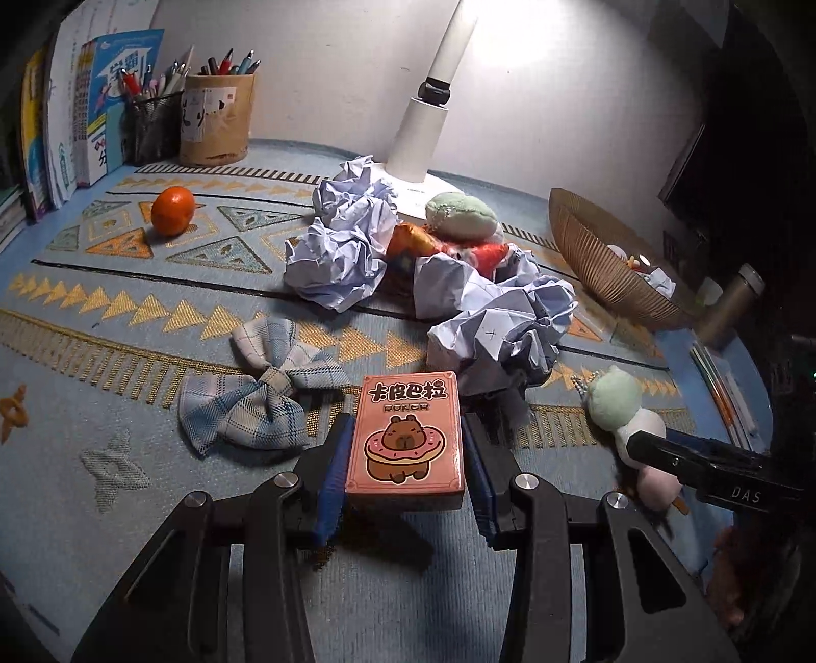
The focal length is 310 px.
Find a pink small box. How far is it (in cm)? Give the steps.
Location: (406, 447)
Edge pixels: (352, 442), (461, 440)
Size in pixels = sqrt((461 - 352)^2 + (442 - 440)^2) = 109 px
Physical size ≈ 3.6 cm
Distance = focal length * physical size / size in pixels = 310 * 3.6 / 109 = 10.2 cm
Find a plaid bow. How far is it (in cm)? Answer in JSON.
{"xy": [245, 410], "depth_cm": 11.5}
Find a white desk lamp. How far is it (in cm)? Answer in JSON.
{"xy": [421, 130], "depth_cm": 29.2}
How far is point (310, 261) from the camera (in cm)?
15.9
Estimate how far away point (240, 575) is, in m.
0.083
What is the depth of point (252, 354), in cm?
14.0
